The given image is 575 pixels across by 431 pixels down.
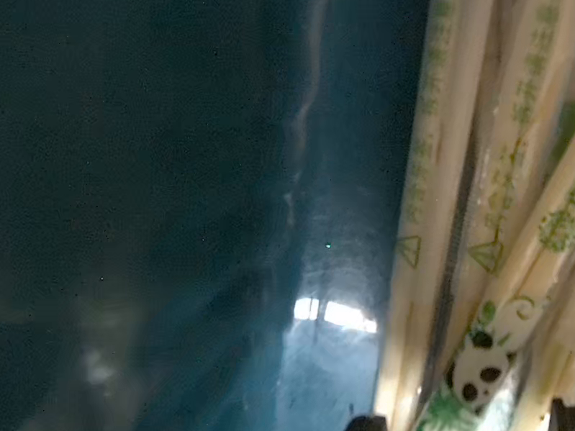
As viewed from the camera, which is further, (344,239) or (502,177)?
(344,239)

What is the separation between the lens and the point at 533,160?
0.286ft

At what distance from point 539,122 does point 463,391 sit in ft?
0.182

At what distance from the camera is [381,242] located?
0.109 metres

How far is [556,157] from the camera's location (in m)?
0.085

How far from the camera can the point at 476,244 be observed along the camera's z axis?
0.316ft

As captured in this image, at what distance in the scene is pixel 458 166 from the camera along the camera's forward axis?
0.095 meters

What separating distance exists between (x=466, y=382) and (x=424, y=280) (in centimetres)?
2.2

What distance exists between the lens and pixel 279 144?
0.108m

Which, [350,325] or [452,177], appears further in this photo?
[350,325]

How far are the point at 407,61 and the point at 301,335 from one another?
64 millimetres

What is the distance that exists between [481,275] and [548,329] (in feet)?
0.060

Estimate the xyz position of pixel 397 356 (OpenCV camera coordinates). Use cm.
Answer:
(2.5, 3.0, 10.9)

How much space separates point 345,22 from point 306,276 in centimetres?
5.3

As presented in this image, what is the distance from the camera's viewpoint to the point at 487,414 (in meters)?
0.106

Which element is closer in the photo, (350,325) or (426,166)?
(426,166)

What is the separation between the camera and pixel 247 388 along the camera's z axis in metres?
0.125

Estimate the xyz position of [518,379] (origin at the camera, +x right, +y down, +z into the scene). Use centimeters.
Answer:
(5.0, 3.4, 9.9)

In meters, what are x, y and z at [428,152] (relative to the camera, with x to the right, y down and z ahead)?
(0.029, -0.012, 0.096)

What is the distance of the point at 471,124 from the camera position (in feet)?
0.305
